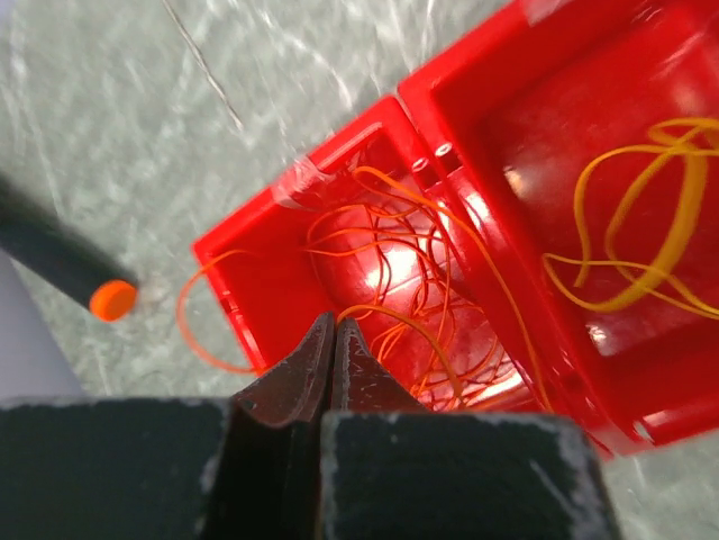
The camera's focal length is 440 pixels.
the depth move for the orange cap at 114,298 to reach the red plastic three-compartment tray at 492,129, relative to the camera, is closer
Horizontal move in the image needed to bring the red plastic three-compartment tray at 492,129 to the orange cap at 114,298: left.
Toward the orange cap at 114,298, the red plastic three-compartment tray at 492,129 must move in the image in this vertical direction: down.
